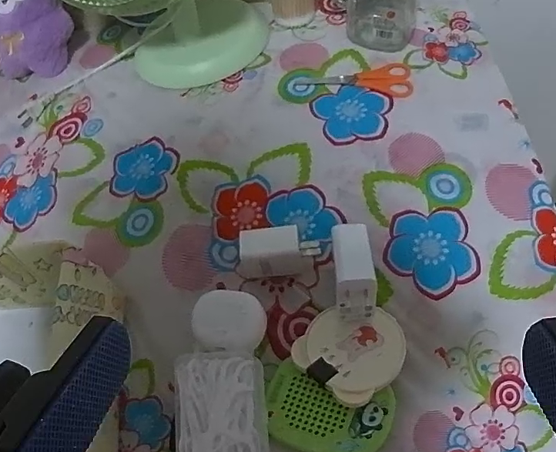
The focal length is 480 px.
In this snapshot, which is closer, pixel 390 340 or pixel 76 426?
pixel 76 426

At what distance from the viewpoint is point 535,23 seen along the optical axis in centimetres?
61.7

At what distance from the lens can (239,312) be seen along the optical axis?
331 millimetres

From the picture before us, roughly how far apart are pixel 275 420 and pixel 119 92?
418mm

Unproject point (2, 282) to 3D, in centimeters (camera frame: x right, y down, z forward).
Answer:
(-22.9, 5.1, 34.5)

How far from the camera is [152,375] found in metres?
0.354

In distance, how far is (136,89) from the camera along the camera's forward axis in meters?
0.539

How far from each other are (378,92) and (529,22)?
0.358 metres

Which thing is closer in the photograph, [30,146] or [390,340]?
[390,340]

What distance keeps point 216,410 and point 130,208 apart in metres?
0.225

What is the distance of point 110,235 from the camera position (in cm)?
43.0

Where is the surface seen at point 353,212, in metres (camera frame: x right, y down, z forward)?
(0.066, -0.012, 0.409)

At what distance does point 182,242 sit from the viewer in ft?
1.362

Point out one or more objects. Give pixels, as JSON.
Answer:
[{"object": "clear box", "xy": [222, 415]}]

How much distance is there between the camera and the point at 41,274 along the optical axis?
33.6 centimetres

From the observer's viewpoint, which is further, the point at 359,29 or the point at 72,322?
the point at 359,29

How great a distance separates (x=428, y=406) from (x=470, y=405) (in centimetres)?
3.2

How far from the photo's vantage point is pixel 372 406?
0.314m
